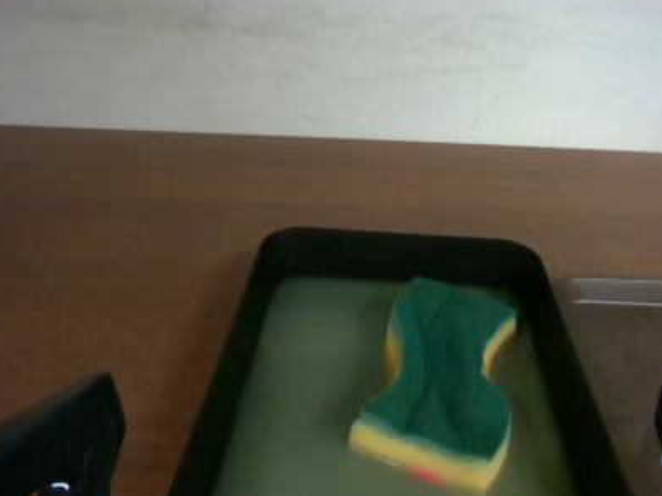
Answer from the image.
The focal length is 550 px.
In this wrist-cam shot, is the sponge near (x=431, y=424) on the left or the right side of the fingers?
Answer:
Right, as far as I can tell.
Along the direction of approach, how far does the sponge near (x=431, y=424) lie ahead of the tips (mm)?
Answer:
114 mm in the pointing direction.
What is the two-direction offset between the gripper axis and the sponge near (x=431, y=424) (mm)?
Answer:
Shift 19 mm right and 134 mm down.
